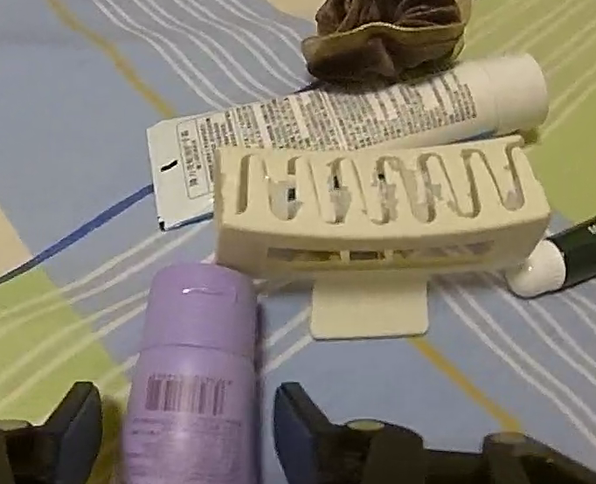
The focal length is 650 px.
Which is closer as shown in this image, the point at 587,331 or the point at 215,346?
the point at 215,346

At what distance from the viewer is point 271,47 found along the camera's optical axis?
0.831 feet

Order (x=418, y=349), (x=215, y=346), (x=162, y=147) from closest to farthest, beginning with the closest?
1. (x=215, y=346)
2. (x=418, y=349)
3. (x=162, y=147)

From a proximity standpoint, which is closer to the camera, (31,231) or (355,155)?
(355,155)

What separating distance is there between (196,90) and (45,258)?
0.09m

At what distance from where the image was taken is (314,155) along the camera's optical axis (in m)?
0.17

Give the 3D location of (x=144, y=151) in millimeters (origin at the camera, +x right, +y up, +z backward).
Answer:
(-53, 32, -221)

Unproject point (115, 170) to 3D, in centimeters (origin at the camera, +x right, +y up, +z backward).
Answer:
(-6.2, 2.5, -21.6)

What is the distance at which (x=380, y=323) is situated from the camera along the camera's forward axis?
18.4 cm

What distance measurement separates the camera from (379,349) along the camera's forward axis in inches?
7.20

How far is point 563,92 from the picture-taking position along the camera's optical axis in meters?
0.25

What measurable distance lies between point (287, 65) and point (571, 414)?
0.16 meters

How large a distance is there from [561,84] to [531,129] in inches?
1.41

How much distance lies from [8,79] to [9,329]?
0.12m

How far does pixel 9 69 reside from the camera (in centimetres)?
24.3

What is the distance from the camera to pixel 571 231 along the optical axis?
195mm

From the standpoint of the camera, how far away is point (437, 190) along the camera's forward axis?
0.533 ft

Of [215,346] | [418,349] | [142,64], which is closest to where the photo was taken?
[215,346]

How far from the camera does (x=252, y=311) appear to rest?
0.17 meters

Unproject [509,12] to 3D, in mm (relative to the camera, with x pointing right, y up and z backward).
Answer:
(101, 105, -281)

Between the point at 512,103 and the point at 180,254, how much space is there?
0.12m

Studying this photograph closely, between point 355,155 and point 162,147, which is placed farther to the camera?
point 162,147

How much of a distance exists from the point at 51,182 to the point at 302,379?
0.11 m
